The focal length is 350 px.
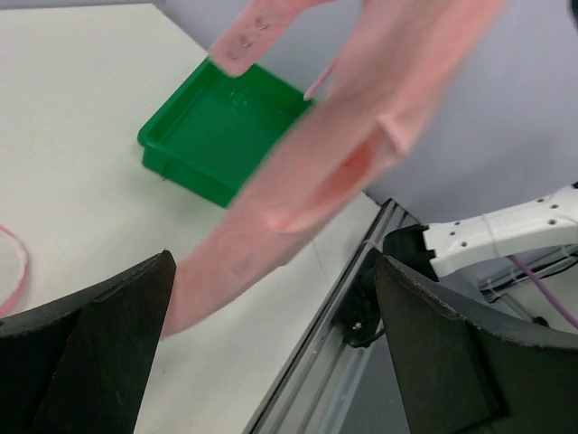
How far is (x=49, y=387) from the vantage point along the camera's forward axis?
0.239 ft

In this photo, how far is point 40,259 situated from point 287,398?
32.9cm

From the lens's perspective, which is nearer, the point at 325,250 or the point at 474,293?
the point at 325,250

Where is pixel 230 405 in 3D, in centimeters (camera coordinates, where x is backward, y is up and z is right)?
(-40.0, -21.2, -6.5)

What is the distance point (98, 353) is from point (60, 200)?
421 millimetres

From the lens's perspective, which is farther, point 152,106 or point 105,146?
point 152,106

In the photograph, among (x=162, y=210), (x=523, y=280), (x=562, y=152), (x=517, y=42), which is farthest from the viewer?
(x=523, y=280)

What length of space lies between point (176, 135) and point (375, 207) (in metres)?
0.437

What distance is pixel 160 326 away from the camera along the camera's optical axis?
0.440ft

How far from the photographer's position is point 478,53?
606mm

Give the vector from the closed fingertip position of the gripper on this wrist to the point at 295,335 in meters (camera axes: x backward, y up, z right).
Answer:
(-0.344, -0.145, 0.017)

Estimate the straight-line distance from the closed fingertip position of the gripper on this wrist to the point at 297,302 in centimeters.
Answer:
39.3

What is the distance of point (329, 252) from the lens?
62.3cm

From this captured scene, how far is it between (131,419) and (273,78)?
743 millimetres

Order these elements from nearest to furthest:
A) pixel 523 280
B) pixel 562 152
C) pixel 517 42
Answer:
pixel 517 42
pixel 562 152
pixel 523 280

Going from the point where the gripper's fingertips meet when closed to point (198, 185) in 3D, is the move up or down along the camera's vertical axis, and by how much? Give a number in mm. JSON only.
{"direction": "up", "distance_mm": 68}

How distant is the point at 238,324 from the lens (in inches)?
18.14

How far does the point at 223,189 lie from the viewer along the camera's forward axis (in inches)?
20.51

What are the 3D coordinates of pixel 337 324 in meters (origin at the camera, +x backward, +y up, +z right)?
(-0.533, -0.158, 0.075)

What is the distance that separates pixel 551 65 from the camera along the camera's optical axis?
1.860ft

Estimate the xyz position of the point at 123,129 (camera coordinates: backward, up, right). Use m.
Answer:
(-0.550, 0.140, -0.257)

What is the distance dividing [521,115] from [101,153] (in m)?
0.698

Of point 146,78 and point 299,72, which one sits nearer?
point 146,78

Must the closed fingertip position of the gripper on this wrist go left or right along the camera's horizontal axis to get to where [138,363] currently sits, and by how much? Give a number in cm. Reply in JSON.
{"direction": "left", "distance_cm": 4.3}

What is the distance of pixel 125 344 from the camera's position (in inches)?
4.19

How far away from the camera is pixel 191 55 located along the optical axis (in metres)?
0.760

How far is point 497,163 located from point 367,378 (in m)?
0.477
